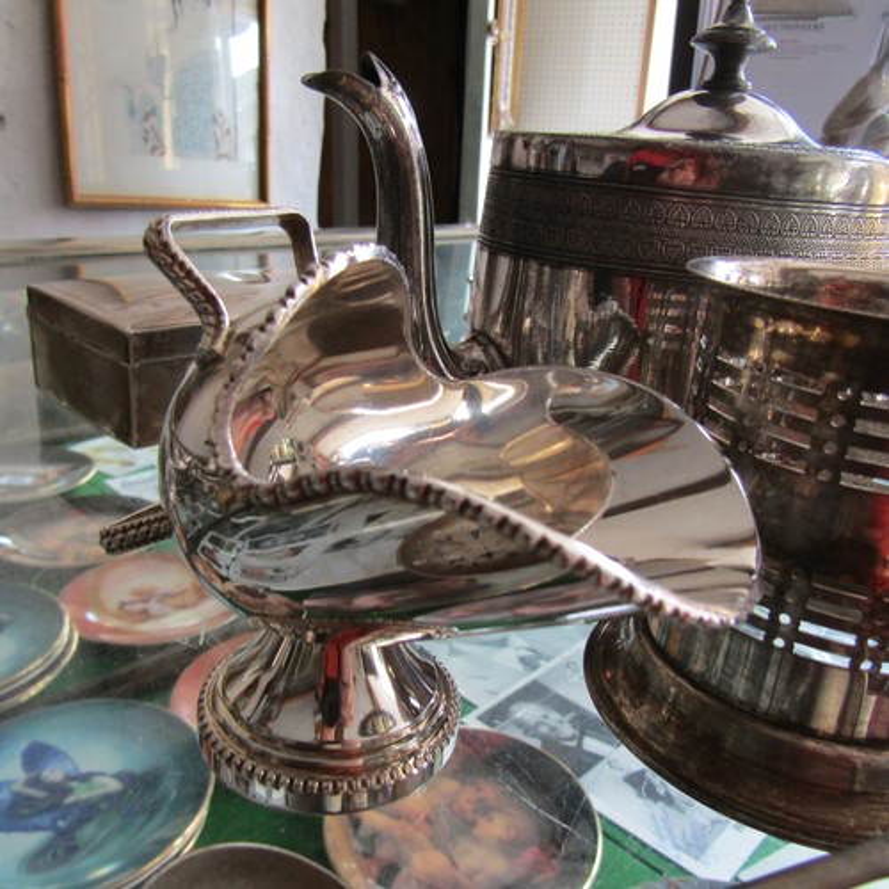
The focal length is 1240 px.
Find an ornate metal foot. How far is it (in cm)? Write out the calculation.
Location: (328, 719)
Opposite edges: (200, 722), (459, 713)
Span in pixels = √((459 - 200)² + (722 - 713)²) = 259 px
Real span ≈ 6.6 cm
Distance = focal length × real span / span in pixels = 1240 × 6.6 / 259 = 31.6 cm
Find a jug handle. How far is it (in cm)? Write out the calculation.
Location: (198, 281)
Opposite edges: (175, 287), (301, 214)
Span in pixels = √((301 - 175)² + (287 - 214)²) = 146 px
Real span ≈ 3.8 cm
Distance = focal length × real span / span in pixels = 1240 × 3.8 / 146 = 32.3 cm
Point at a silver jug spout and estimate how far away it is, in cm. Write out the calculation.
Location: (402, 207)
Opposite edges: (363, 57), (459, 377)
Span in pixels = √((459 - 363)² + (377 - 57)²) = 334 px
Real span ≈ 11.1 cm
Distance = focal length × real span / span in pixels = 1240 × 11.1 / 334 = 41.2 cm
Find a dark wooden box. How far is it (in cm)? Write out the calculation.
Location: (127, 344)
Opposite edges: (34, 376), (285, 287)
Span in pixels = √((285 - 34)² + (376 - 287)²) = 266 px
Real span ≈ 10.6 cm
Distance = focal length × real span / span in pixels = 1240 × 10.6 / 266 = 49.4 cm
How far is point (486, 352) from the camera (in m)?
0.45
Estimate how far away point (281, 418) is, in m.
0.35
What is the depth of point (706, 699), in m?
0.34
